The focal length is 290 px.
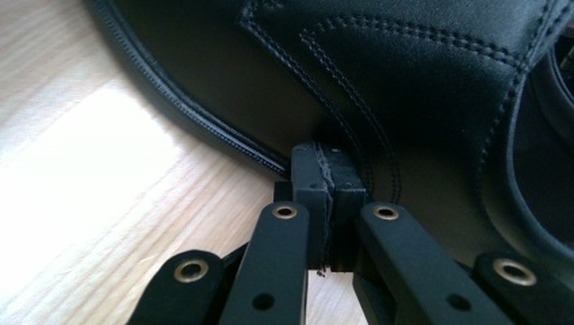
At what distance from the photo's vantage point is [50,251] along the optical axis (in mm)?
97

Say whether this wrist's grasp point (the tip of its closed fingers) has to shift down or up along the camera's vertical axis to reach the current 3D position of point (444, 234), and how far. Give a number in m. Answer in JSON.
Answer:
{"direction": "down", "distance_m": 0.024}

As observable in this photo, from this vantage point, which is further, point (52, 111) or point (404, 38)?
point (52, 111)

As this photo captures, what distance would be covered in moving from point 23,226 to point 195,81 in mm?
74

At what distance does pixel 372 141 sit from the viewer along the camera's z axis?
95 mm

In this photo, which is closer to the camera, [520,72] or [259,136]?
[520,72]

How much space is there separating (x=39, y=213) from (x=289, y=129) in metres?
0.090

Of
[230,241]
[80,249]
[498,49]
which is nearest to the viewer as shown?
[498,49]

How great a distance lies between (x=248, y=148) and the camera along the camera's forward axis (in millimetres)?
133

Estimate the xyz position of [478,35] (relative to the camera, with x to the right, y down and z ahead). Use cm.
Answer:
(5.0, -3.3, 7.5)

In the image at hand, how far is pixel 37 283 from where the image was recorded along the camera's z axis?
3.68 inches

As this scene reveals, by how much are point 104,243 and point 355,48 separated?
10.7 centimetres

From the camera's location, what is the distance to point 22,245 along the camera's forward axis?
94mm

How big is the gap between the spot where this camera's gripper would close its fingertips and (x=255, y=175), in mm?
36

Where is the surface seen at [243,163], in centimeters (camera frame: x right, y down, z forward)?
(-2.0, 0.0, 13.6)

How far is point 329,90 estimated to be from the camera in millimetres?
91

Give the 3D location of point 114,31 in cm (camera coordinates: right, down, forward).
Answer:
(-6.9, -5.2, 11.7)

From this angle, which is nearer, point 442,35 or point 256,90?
point 442,35

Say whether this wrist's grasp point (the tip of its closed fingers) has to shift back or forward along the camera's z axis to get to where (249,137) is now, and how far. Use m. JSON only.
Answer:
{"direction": "forward", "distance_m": 0.020}

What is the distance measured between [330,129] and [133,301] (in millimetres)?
92

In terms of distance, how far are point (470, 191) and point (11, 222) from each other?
0.146 m

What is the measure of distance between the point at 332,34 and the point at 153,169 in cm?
8.5

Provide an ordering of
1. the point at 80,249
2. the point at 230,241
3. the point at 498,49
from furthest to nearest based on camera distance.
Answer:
the point at 230,241, the point at 80,249, the point at 498,49

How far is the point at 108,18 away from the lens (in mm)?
117

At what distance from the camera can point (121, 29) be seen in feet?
0.367

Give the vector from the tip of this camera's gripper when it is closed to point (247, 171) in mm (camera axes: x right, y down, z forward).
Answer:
(-28, 2, 25)

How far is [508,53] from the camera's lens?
2.95 inches
